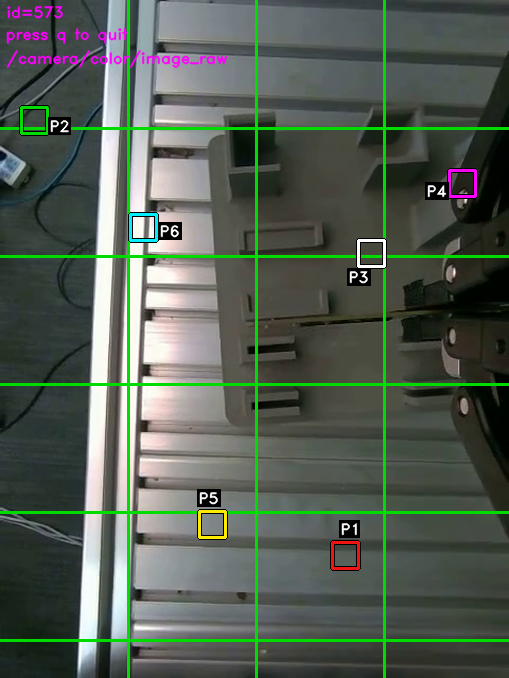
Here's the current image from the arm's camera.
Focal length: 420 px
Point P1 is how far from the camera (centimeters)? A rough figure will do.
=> 30 centimetres.
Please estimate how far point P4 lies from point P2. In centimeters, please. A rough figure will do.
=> 138 centimetres.
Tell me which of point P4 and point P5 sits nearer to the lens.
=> Point P4.
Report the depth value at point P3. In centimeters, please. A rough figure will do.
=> 30 centimetres.
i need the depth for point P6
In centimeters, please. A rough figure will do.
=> 30 centimetres.
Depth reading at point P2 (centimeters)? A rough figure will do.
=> 116 centimetres.
